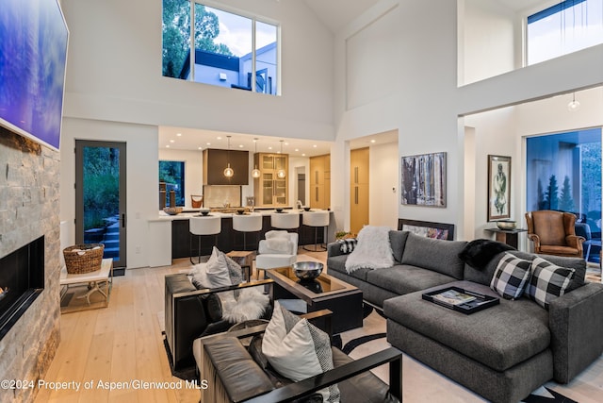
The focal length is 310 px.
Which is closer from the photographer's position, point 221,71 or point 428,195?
point 428,195

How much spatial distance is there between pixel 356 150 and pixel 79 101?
649 centimetres

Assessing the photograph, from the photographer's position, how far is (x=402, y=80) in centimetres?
592

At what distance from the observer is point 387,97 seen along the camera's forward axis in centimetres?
624

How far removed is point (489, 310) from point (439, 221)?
287 cm

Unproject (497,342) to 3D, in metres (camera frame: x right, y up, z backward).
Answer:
(1.29, -0.93, -2.06)

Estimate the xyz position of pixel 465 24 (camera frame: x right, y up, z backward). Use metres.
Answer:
(2.78, 2.99, -5.26)

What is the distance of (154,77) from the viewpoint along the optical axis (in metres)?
5.76

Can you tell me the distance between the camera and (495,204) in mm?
5875

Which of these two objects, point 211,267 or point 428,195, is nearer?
point 211,267

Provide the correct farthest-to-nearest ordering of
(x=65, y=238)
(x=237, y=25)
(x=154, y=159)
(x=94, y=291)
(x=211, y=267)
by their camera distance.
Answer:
1. (x=237, y=25)
2. (x=154, y=159)
3. (x=65, y=238)
4. (x=94, y=291)
5. (x=211, y=267)

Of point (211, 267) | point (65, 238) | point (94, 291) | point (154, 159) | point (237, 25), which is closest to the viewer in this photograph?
point (211, 267)

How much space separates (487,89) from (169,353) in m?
5.20

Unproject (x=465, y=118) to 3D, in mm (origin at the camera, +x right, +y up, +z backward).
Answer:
(2891, 1458, -5477)

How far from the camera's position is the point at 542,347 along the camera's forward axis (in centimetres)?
220

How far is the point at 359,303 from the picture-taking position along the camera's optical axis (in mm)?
3209

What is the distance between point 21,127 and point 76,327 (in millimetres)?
2487

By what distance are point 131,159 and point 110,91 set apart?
1210 mm

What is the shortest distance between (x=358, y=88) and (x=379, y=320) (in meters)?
5.33

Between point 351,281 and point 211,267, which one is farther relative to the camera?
point 351,281

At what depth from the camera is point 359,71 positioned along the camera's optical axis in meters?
7.03

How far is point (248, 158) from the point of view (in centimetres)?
955

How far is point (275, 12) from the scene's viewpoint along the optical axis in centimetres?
705
